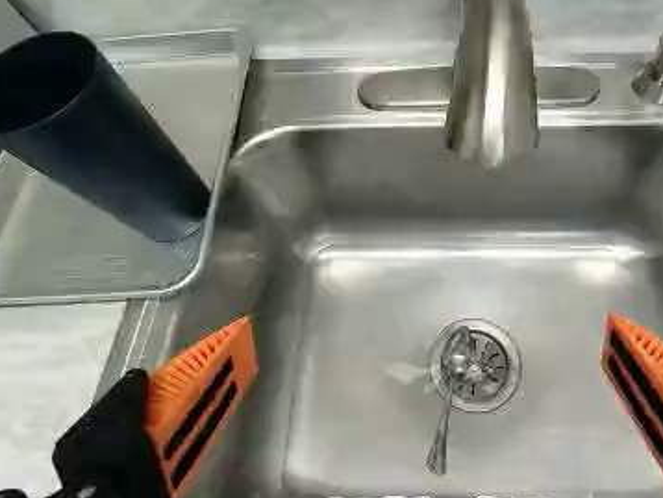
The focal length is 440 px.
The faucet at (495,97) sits 20.9 centimetres from the camera.
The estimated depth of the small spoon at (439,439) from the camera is 51.4 centimetres.
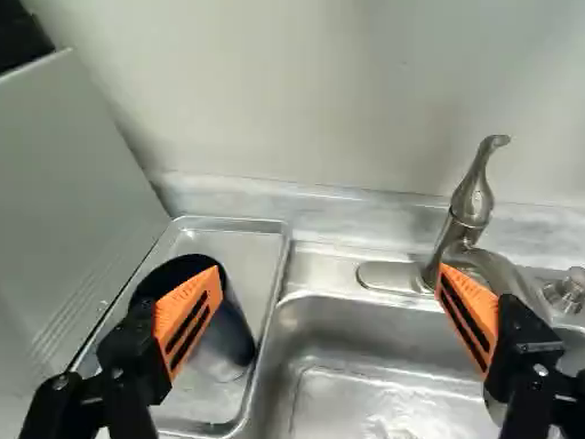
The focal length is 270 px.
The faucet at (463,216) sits 30.6 centimetres from the camera.
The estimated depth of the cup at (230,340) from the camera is 30.3 centimetres.
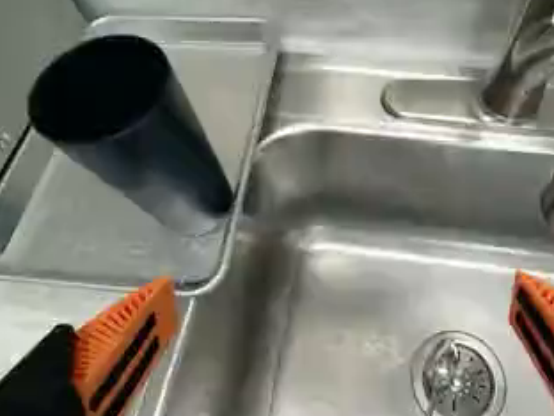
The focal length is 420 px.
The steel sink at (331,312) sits 56.4 centimetres from the camera.
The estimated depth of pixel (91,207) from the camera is 44.3 centimetres.
